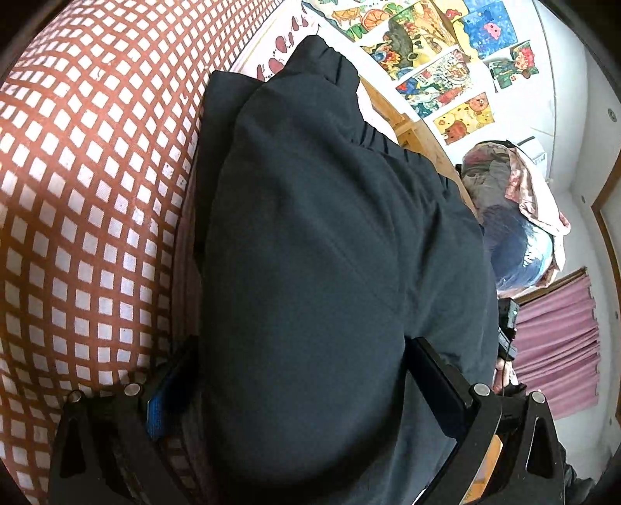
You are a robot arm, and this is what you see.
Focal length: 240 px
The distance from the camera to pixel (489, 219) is 58.8cm.
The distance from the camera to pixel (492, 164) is 59.4cm.
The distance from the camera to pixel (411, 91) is 75.6cm.
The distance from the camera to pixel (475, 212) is 69.7cm.
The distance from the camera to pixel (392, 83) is 72.4cm.
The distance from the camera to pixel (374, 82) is 72.4cm.
